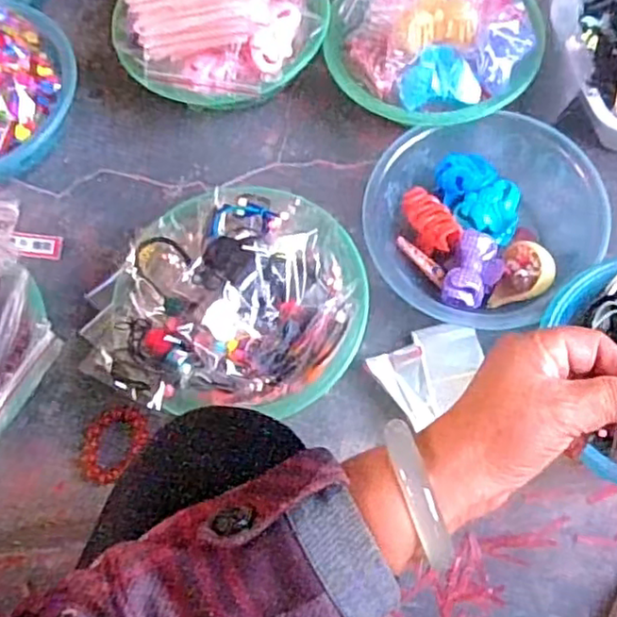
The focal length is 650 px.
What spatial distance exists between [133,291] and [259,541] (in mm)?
394

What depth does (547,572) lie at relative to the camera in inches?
28.60

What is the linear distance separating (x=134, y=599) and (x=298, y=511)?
0.082 m

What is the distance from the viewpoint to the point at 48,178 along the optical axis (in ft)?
2.620

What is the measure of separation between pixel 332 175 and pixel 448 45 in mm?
183

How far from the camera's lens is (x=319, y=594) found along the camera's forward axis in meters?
0.287

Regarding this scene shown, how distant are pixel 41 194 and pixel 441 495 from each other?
0.649 m

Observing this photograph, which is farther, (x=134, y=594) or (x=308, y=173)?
(x=308, y=173)

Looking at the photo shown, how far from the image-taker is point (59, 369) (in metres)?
0.695

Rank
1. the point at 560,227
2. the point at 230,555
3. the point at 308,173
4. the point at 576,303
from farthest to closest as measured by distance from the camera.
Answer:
the point at 308,173, the point at 560,227, the point at 576,303, the point at 230,555

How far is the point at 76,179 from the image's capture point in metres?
0.808

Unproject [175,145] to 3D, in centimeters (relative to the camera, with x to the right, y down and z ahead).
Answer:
(-15.3, -19.0, 81.4)

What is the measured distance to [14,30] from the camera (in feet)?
2.542

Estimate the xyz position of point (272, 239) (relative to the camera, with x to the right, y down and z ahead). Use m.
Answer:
(-0.030, -0.062, 0.620)

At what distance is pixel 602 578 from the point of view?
714 mm

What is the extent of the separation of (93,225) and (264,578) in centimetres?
57.8

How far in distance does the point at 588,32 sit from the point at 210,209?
17.13 inches

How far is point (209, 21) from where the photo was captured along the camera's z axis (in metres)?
0.696

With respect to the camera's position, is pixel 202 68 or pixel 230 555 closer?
pixel 230 555

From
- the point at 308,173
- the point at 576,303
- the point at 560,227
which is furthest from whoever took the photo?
the point at 308,173

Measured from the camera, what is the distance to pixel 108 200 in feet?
2.582

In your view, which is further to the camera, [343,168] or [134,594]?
[343,168]

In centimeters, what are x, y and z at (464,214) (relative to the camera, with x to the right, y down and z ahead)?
(16.6, -9.6, 67.5)
